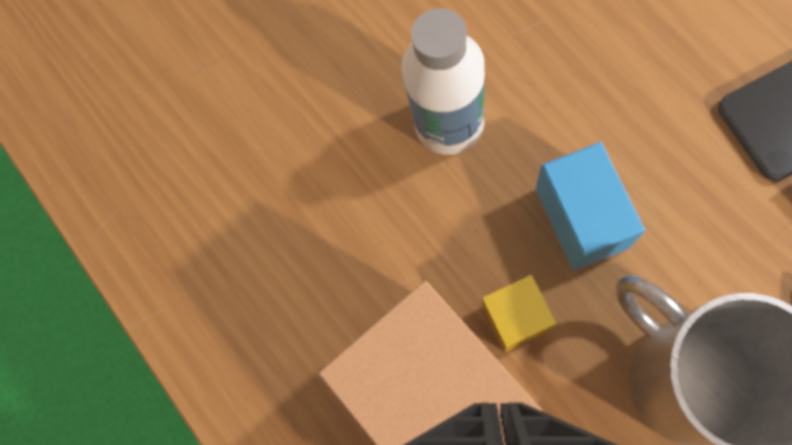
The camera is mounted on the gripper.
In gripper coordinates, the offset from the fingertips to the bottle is 0.7 inches left, 4.1 inches up and 8.5 inches forward.
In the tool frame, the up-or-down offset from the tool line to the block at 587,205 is 1.3 inches up.
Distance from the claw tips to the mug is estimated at 11.2 inches.
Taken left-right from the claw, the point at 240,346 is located 6.0 inches left.
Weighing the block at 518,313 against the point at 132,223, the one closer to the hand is the block at 518,313.
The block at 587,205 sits 14.5 inches from the camera.
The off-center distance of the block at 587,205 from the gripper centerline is 2.7 inches right.
